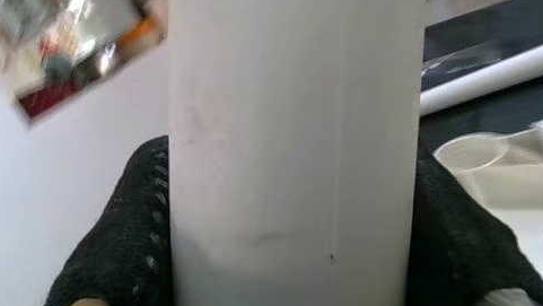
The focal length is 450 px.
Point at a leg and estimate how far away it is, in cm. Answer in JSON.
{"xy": [300, 96], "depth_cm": 5.4}
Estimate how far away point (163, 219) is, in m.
0.065
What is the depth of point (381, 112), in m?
0.057
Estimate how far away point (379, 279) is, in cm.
6.1
